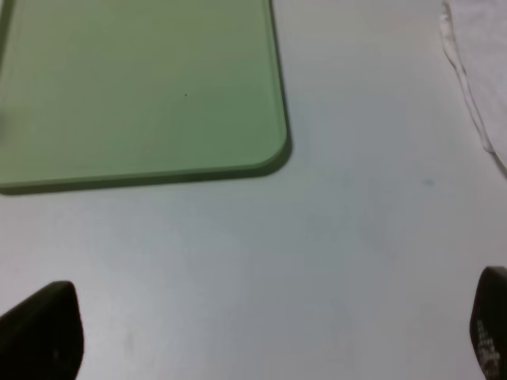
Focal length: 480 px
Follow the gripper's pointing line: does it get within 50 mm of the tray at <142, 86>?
nope

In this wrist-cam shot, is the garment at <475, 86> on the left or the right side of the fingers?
right

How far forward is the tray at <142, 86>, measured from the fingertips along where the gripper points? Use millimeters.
333 mm

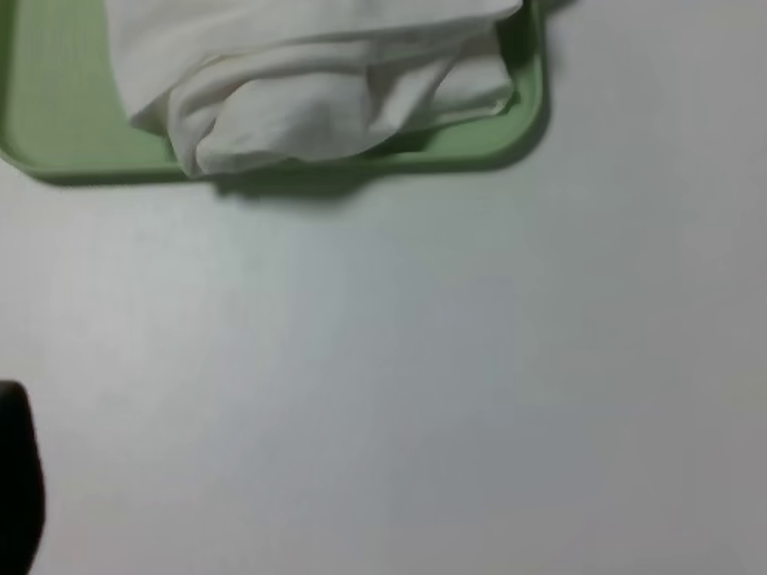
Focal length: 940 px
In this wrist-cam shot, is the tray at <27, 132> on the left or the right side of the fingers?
left

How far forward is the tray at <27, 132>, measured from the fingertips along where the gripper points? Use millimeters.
322 mm

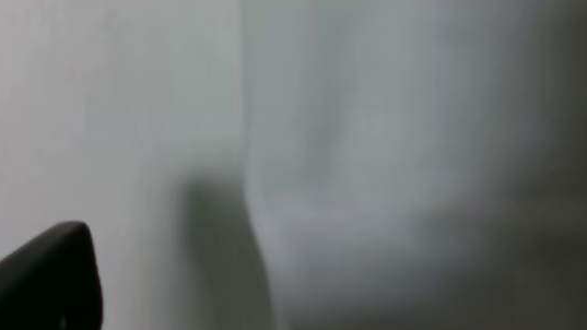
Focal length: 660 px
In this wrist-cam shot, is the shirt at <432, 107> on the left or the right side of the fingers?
right

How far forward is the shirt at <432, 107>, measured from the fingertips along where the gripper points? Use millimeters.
26 mm

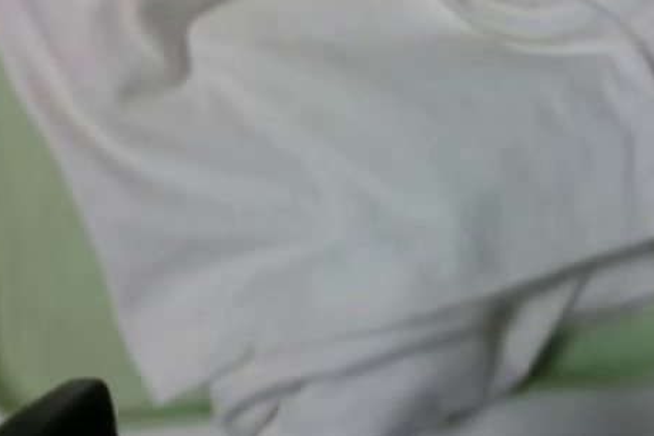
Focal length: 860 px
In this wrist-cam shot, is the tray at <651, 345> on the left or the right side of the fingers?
right

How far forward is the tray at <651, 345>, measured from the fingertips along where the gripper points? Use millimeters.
152 mm

